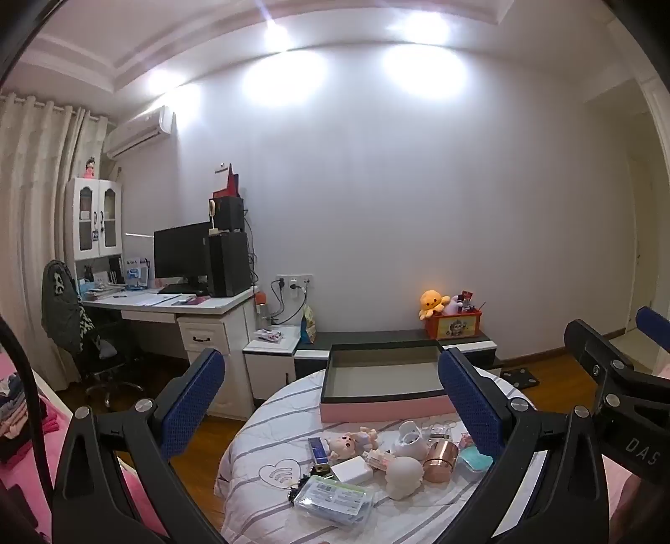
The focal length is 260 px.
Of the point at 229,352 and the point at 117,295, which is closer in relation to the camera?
the point at 229,352

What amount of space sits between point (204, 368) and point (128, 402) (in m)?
1.946

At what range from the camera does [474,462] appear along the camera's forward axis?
0.230m

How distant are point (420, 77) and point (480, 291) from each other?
1547 mm

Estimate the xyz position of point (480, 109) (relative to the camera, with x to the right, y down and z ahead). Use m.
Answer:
(1.067, -1.178, 1.306)

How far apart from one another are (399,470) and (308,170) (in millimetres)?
1572

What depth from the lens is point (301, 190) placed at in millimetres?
1536

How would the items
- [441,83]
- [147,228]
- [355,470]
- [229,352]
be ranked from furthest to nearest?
[147,228] → [441,83] → [229,352] → [355,470]

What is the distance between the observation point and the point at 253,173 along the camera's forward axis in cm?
155.6

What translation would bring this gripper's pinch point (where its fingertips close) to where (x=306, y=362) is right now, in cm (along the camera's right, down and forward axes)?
(-12.0, 42.4, 117.8)

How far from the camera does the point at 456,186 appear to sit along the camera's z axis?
1418 millimetres

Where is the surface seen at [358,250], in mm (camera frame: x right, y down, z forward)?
(178, -155, 1548)

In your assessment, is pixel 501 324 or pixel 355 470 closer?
pixel 355 470

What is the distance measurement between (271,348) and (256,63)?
2046 millimetres

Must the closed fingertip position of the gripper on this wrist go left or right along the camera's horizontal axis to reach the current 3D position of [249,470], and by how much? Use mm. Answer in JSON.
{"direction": "left", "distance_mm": 115}

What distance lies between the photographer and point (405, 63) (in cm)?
131.7

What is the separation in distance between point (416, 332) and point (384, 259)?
0.497 metres

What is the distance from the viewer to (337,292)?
63.06 inches

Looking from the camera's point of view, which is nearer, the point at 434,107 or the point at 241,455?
the point at 241,455

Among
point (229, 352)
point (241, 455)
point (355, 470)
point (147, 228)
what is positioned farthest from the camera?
point (147, 228)

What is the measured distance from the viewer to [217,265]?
132.2cm

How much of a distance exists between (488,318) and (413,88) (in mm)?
1664

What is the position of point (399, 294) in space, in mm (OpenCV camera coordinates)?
(438, 119, 1559)

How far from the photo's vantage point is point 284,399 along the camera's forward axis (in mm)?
474

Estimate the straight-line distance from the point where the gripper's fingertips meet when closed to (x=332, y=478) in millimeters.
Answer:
278

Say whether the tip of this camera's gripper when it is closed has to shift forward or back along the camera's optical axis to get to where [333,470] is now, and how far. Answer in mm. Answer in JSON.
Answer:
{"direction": "forward", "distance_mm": 143}

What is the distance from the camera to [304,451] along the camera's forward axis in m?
0.330
